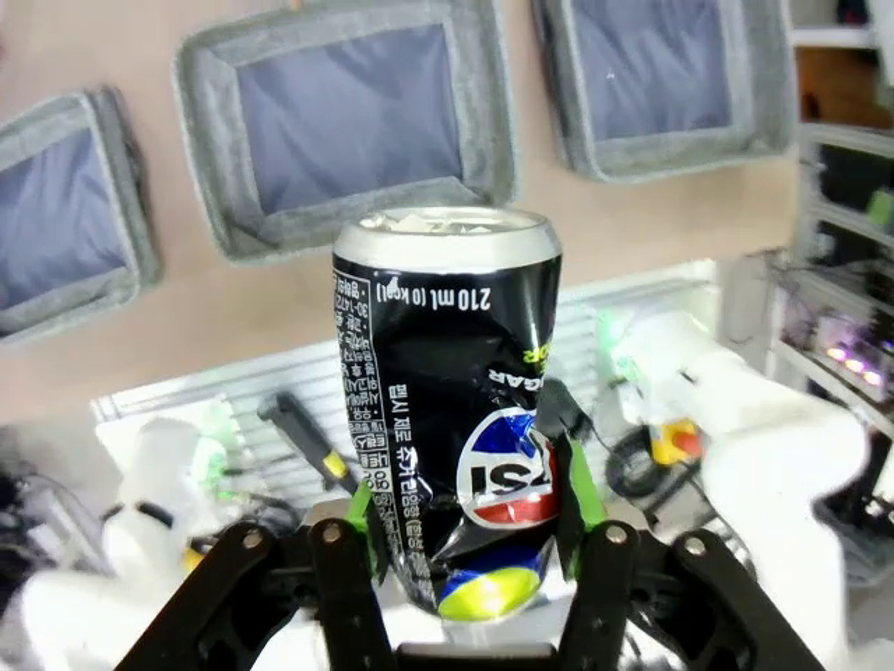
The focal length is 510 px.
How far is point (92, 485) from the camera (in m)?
1.546
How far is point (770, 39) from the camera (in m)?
0.431
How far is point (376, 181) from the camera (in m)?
0.487
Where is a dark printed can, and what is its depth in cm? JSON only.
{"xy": [449, 290], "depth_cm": 10.0}
